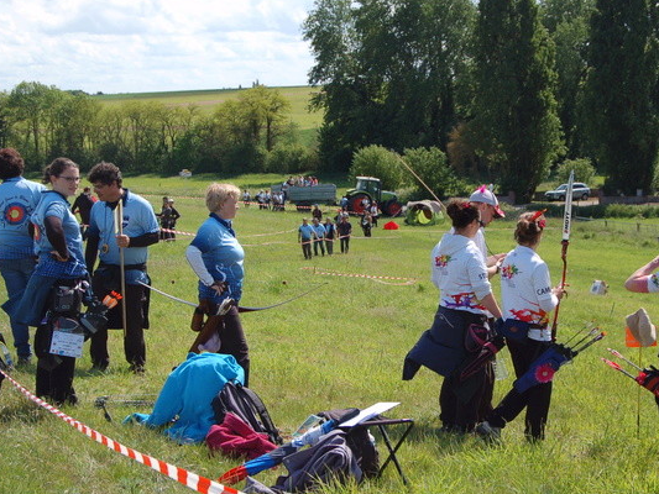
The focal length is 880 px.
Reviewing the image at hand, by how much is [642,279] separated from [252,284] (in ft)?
46.2

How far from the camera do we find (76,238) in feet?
24.2

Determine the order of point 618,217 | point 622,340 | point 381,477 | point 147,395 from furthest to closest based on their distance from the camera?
point 618,217 → point 622,340 → point 147,395 → point 381,477

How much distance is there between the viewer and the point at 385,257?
30073mm

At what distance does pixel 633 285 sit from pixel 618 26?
2287 inches

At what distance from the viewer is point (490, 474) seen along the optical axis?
18.0 ft

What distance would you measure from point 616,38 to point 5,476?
197 ft

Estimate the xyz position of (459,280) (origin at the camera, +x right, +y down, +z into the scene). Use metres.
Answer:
(0.98, 0.26, 6.62)

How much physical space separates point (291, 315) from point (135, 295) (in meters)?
6.17

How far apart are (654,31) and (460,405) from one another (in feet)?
193

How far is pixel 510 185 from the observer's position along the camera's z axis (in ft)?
208

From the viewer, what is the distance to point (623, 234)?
142 ft

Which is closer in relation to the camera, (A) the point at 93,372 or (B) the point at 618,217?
(A) the point at 93,372

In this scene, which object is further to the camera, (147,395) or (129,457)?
(147,395)

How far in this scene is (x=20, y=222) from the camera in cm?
872

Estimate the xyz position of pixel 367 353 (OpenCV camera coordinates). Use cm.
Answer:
(49, 138, 1133)

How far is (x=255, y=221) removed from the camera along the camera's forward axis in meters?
44.5

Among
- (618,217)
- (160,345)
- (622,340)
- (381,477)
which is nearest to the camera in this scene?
(381,477)

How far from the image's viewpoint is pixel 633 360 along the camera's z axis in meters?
12.1

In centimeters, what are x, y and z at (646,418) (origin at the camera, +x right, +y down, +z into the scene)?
(284, 154, 780)

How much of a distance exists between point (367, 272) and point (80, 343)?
18361 mm

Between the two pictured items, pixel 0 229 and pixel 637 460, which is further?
pixel 0 229

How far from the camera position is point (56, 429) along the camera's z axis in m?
6.40
